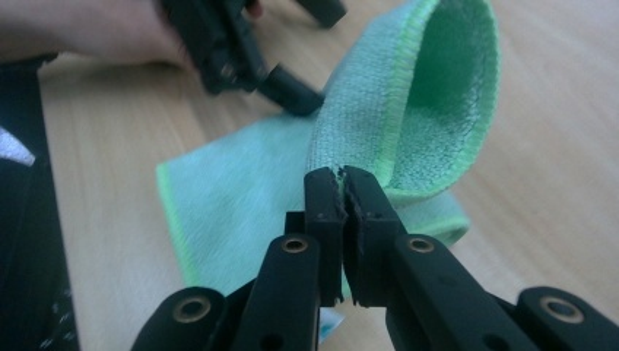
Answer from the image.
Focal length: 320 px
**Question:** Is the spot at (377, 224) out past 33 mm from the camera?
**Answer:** yes

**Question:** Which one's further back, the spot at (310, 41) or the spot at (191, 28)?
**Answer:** the spot at (310, 41)

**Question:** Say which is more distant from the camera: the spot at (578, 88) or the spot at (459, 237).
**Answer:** the spot at (578, 88)

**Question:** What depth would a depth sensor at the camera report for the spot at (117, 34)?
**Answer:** 218 mm

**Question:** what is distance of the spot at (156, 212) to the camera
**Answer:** 199 mm

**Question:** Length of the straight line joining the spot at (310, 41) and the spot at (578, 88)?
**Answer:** 192 mm

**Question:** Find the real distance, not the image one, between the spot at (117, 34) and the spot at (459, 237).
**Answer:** 255 mm

